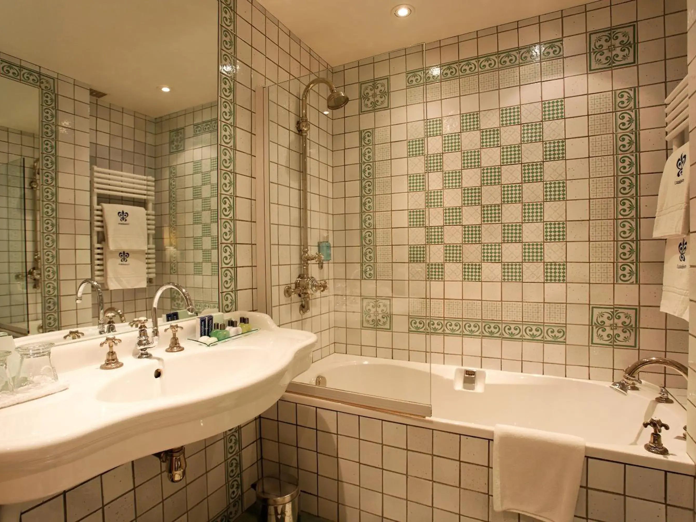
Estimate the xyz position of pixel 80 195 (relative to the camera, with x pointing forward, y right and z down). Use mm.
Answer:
(1181, -882, -214)

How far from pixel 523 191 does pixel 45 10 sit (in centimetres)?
222

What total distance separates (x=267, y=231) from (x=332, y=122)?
75 cm

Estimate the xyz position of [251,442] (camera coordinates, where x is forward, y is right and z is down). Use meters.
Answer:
(1.80, -0.48, 0.90)

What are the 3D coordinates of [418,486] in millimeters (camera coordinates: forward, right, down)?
(1482, 283, 914)

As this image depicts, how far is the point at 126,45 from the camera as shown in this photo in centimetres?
132

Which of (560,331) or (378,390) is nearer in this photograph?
(378,390)

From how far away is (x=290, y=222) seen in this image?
2.03 metres

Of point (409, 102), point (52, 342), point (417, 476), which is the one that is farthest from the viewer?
point (409, 102)

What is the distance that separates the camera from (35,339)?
1066mm

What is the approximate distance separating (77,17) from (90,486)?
1.50 meters

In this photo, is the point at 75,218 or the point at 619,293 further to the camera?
the point at 619,293

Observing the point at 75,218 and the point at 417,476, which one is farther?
the point at 417,476

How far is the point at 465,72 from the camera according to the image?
2.23 metres

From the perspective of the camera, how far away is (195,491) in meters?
1.50

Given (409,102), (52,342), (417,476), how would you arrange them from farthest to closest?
(409,102)
(417,476)
(52,342)

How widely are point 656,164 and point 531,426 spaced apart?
149 centimetres

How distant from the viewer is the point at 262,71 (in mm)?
1956

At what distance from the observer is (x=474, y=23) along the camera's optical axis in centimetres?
212

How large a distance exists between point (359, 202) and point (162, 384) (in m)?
1.35

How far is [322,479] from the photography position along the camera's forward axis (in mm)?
1659

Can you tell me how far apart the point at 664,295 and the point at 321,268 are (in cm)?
165

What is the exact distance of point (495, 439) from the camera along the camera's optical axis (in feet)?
4.39
